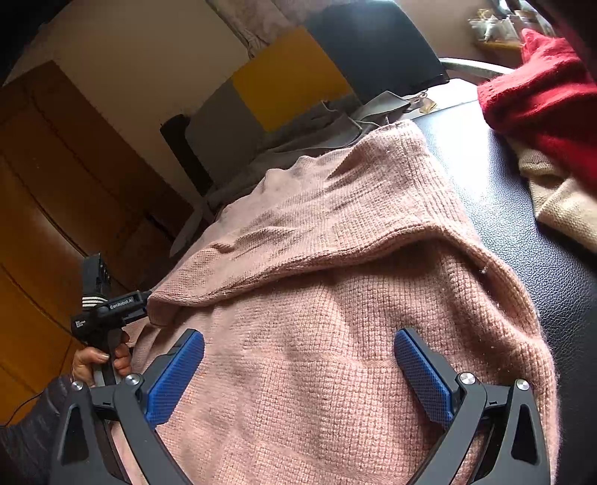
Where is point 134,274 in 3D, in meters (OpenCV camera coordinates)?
(-0.813, 0.081, 0.977)

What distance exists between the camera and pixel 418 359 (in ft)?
0.282

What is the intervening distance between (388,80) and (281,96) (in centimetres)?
37.0

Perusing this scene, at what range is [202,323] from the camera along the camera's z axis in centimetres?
23.6

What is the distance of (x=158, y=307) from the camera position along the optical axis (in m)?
0.258

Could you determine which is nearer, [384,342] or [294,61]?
[384,342]

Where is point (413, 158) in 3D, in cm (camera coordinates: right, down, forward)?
(10.0, -8.4, 16.1)

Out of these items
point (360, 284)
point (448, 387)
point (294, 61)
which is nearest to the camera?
point (448, 387)

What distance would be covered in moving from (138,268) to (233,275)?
106.0 cm

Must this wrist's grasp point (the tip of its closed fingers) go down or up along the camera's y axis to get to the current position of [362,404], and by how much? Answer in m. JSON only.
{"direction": "down", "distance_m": 0.037}

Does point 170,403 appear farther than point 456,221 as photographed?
No

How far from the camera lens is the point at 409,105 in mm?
466

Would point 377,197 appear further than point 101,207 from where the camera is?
No

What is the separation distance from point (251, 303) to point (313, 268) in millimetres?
74

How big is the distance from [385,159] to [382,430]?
0.656ft

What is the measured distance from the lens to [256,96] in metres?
0.670

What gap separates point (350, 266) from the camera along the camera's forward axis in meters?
0.161

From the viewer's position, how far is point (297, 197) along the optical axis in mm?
264

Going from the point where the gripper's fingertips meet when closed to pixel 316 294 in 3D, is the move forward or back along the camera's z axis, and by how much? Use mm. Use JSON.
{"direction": "forward", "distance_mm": 37}

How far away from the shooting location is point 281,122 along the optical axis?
0.719 meters

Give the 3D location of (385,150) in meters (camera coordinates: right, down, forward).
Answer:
(0.083, -0.098, 0.180)

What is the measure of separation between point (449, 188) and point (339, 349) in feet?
0.431

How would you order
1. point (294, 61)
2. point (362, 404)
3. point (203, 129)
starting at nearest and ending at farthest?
point (362, 404), point (294, 61), point (203, 129)

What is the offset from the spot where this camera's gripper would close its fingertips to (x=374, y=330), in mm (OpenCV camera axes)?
(45, 5, -5)

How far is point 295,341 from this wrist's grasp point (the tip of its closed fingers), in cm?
2.5

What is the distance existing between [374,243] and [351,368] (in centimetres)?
7.9

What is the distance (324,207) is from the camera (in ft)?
0.714
